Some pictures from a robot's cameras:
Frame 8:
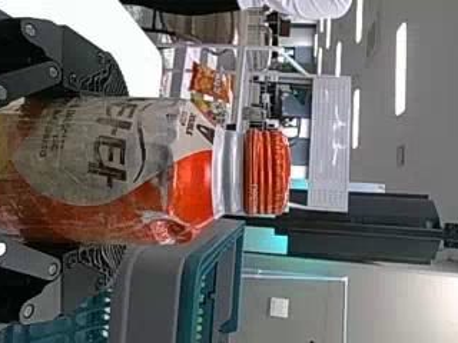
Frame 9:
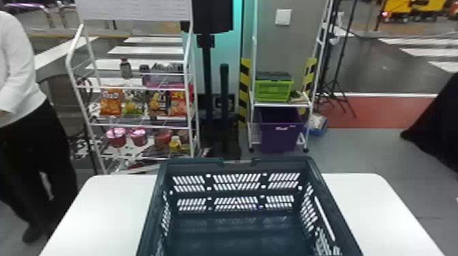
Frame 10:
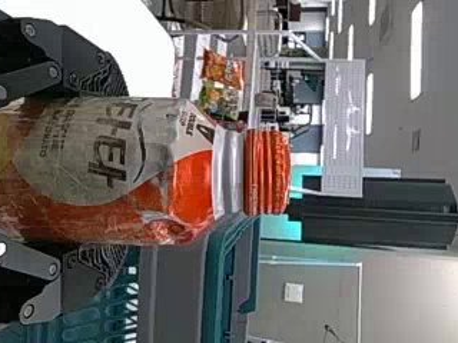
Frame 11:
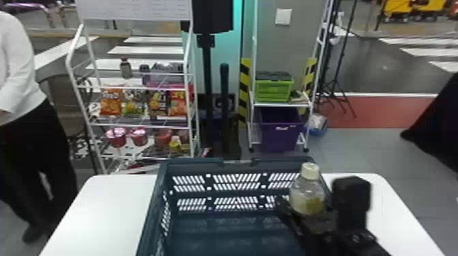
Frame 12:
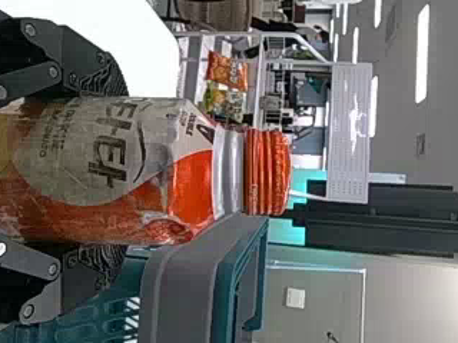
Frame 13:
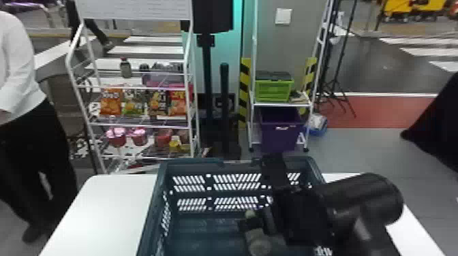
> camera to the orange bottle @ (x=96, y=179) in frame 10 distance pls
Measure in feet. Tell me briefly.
Around 0.4 ft.
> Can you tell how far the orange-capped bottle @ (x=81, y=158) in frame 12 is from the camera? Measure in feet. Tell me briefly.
About 0.4 ft from the camera.
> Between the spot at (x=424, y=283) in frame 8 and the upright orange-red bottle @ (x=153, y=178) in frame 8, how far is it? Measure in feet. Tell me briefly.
It comes to 8.0 ft.
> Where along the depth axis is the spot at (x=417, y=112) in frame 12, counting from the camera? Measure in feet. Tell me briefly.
Somewhere near 13.3 ft.
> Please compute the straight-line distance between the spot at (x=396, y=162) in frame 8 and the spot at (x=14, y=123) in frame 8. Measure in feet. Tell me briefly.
About 15.2 ft, straight-line.
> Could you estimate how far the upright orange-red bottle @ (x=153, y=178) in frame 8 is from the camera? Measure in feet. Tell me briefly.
0.4 ft or so.
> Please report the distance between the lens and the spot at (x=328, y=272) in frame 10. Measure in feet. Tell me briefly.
The spot at (x=328, y=272) in frame 10 sits about 7.1 ft away.
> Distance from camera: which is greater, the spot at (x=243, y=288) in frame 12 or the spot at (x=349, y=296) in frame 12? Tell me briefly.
The spot at (x=349, y=296) in frame 12 is farther.
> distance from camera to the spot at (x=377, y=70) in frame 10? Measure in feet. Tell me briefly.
It's about 19.1 ft away.
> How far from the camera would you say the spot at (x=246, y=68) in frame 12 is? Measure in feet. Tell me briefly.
Somewhere near 5.3 ft.
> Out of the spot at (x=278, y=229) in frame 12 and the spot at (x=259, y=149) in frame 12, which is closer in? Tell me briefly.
The spot at (x=259, y=149) in frame 12 is nearer the lens.
